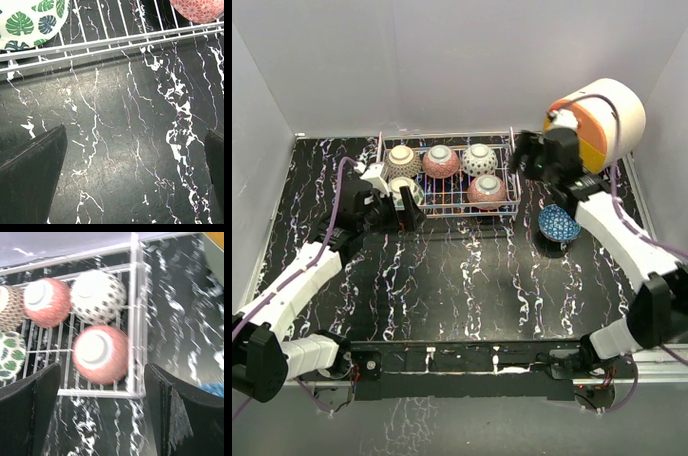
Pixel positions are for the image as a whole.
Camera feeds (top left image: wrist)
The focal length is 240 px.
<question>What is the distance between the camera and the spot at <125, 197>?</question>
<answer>32.1 centimeters</answer>
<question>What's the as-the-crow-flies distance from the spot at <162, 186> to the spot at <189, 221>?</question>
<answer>7.6 centimeters</answer>
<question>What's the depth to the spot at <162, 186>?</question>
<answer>34.2 centimeters</answer>
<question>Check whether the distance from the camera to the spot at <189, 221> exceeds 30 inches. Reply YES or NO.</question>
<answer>NO</answer>
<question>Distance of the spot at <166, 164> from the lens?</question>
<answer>34.6 centimeters</answer>
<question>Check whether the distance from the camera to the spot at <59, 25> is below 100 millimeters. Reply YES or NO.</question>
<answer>NO</answer>
